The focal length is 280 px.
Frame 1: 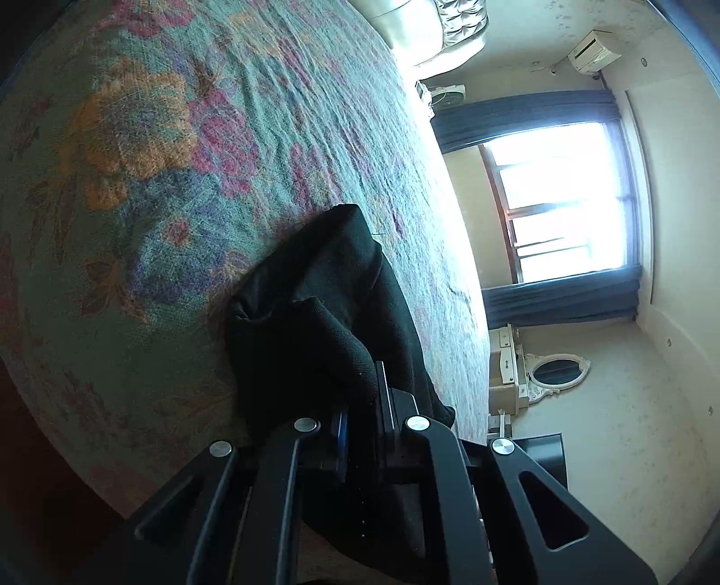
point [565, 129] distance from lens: 6 ft
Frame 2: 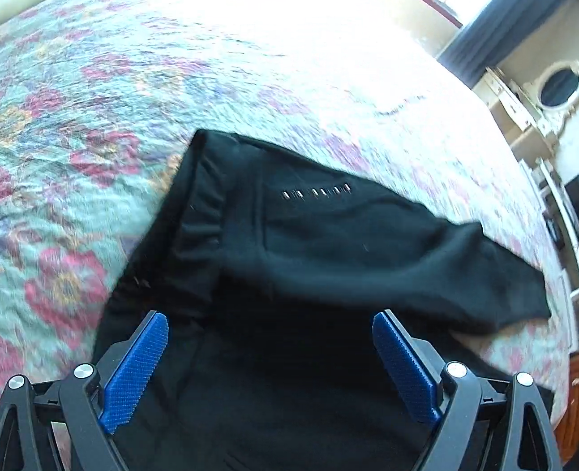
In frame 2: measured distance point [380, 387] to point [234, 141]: 1 ft
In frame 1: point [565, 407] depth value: 7 ft
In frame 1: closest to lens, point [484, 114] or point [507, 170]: point [484, 114]
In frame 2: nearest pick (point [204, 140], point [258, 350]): point [258, 350]
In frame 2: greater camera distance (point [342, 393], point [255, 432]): point [342, 393]
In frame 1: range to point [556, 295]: 9 ft
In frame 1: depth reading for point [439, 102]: 6 ft
